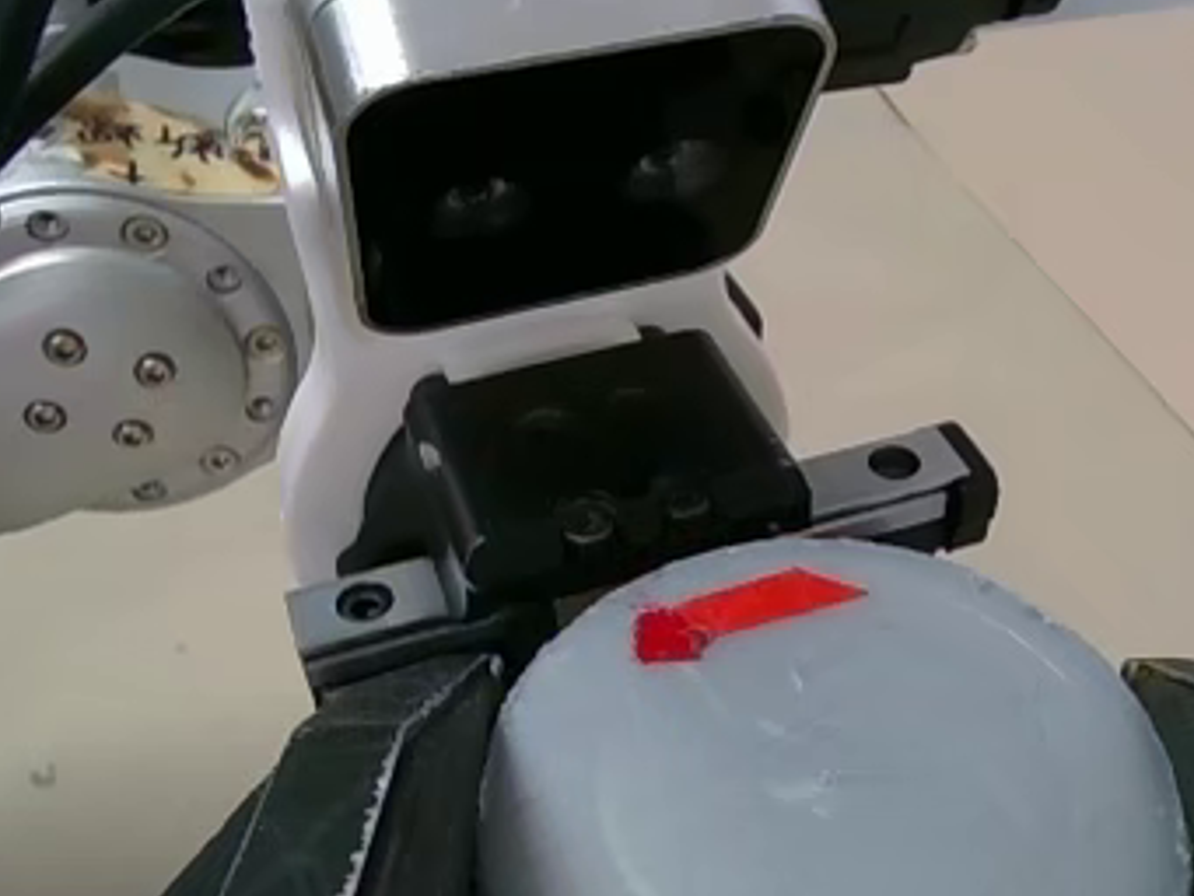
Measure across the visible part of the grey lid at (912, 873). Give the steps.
Physical size: about 4.5 cm
Endpoints: (481, 873), (1188, 873)
Size in the image = 1188 - 481 = 707 px
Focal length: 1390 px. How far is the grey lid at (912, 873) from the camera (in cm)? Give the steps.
Distance from the camera = focal length * physical size / size in the image = 1390 * 4.5 / 707 = 8.8 cm
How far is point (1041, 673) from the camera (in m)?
0.099
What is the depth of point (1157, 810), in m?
0.090
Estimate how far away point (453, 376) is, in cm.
15.0
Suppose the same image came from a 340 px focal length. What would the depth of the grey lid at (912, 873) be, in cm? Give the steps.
Distance from the camera = focal length * physical size / size in the image = 340 * 4.5 / 707 = 2.2 cm
